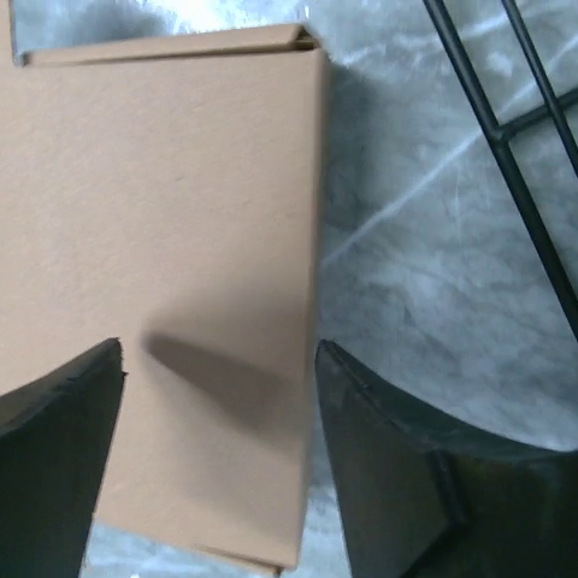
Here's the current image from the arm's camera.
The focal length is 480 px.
* **the plain brown cardboard box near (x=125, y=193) lateral offset from jaws:** 0.027 m left
* **the plain brown cardboard box offset from the gripper tips along pointing direction:** 0.029 m
